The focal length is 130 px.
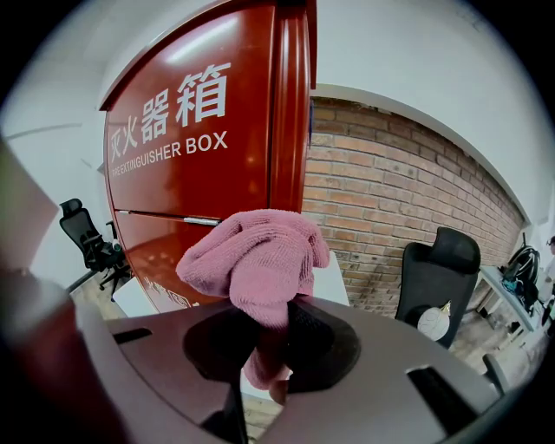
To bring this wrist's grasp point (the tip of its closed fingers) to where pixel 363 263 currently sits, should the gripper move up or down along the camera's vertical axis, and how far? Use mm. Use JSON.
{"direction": "down", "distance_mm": 143}

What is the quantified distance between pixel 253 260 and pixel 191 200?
0.236 feet

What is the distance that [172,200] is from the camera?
0.321ft

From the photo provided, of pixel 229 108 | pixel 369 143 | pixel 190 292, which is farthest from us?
pixel 369 143

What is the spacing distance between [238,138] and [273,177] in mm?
33

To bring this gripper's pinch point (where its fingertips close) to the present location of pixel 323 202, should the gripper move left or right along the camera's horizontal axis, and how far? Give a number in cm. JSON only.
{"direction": "right", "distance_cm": 21.7}

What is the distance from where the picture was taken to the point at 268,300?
6.3 centimetres

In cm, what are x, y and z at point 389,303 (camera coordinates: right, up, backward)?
(79.8, -54.0, -67.2)

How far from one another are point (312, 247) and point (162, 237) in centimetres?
15.1

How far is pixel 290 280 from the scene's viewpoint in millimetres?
70

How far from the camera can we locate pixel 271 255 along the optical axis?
0.070 metres

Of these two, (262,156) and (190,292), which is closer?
(262,156)

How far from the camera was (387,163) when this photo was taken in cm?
42.9

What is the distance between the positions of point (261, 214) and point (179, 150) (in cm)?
8.2

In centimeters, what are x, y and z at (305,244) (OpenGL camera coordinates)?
(1.8, -1.1, -7.7)

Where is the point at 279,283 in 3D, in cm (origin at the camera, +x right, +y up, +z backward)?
(0.2, -3.0, -6.7)

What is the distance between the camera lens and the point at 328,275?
0.492 meters

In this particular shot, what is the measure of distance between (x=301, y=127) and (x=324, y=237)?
59.9cm

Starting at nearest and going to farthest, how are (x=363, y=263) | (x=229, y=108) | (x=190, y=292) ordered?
(x=229, y=108) < (x=190, y=292) < (x=363, y=263)

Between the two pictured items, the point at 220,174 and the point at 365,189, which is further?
the point at 365,189

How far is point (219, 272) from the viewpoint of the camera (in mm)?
74

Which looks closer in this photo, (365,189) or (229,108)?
(229,108)

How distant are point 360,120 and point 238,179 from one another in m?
0.630

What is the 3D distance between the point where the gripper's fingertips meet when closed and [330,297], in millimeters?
396

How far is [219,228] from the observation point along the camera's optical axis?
83 mm

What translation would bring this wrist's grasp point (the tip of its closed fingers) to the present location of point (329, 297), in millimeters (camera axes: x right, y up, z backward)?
(188, -189, -293)

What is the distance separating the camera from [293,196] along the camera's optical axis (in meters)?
0.079
